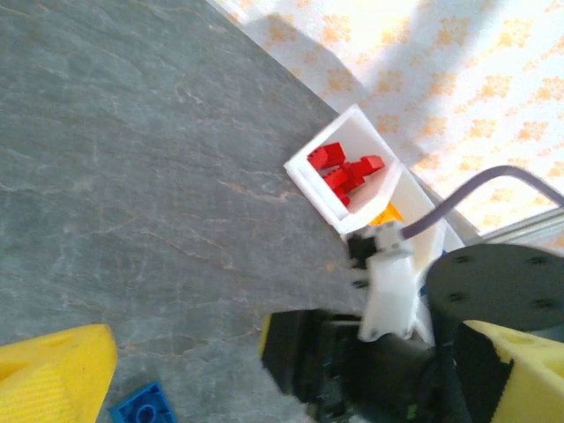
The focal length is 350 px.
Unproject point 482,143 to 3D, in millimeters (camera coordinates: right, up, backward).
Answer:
(431, 145, -723)

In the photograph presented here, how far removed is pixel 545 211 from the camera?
84.6 centimetres

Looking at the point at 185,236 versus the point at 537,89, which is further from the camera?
the point at 537,89

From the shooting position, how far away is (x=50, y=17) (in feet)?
1.154

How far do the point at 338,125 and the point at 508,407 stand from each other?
0.445 m

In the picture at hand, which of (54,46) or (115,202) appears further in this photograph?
(54,46)

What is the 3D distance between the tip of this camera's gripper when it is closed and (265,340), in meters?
0.170

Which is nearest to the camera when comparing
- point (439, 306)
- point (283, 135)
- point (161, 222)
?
point (439, 306)

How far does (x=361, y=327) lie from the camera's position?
0.706 feet

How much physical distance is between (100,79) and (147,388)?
301 millimetres

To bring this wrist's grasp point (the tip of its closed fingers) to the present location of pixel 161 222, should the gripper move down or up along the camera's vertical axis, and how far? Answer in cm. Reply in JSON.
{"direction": "up", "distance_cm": 2.5}

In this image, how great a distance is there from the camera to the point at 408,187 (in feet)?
1.854

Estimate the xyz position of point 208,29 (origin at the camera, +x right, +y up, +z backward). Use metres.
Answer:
(-0.104, 0.275, -0.518)

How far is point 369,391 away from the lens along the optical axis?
0.197 m

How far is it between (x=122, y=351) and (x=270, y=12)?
551 mm

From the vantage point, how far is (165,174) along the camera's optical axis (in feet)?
1.182

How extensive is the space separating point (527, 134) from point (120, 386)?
2.663ft

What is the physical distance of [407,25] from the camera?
565mm

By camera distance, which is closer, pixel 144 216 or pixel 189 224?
pixel 144 216

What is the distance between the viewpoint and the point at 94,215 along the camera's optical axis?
29.7cm

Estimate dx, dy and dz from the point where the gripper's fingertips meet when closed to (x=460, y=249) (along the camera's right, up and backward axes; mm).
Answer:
(85, 17, -69)

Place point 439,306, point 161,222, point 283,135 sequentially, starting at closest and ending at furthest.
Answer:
point 439,306
point 161,222
point 283,135

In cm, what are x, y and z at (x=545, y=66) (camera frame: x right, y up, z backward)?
(45.8, 24.9, -58.6)

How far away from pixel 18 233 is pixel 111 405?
0.471 ft

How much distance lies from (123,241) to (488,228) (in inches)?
36.93

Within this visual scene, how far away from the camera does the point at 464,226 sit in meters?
0.870

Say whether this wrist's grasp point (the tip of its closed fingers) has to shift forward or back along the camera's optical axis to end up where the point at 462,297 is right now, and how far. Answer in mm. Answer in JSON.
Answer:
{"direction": "forward", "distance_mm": 42}
